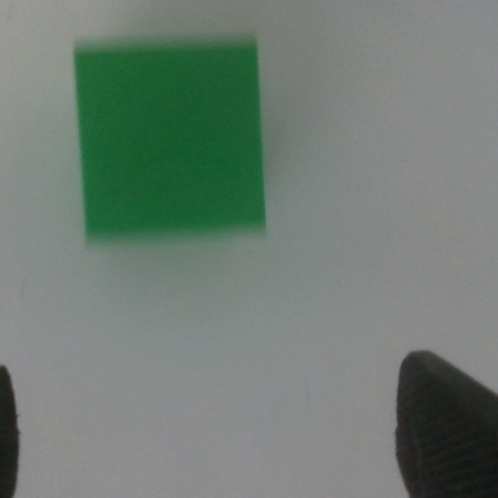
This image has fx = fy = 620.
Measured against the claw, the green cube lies left.
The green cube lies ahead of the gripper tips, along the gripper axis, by 0.06 meters.
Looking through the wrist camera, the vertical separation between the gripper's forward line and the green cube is 0.04 meters up.
